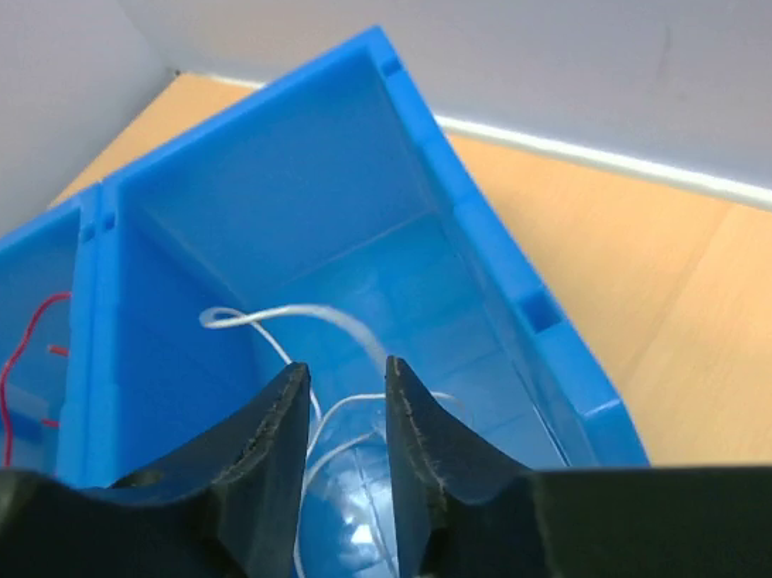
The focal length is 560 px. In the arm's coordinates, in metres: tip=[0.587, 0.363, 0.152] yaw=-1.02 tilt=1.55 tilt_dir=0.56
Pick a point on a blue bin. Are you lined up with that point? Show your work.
Blue bin: pixel (324, 191)
Going straight down, the gripper lands at: (449, 504)
Gap right in the picture ≈ -0.036 m
Gap up in the picture ≈ 0.148 m
Picture right, in the arm's axes = (cos(yaw), sin(yaw)) = (cos(-1.02), sin(-1.02)) = (0.523, -0.852)
Picture up, in the arm's axes = (-sin(yaw), cos(yaw)) = (0.852, 0.523)
Move = gap right · picture right + gap up · picture up = -0.036 · (0.523, -0.852) + 0.148 · (0.852, 0.523) = (0.107, 0.108) m
New position = tip + move = (0.587, 0.363) + (0.107, 0.108) = (0.694, 0.471) m
Length of the move = √(0.107² + 0.108²) = 0.152 m
Lined up (within 0.02 m)? 0.152 ≥ 0.02, so no
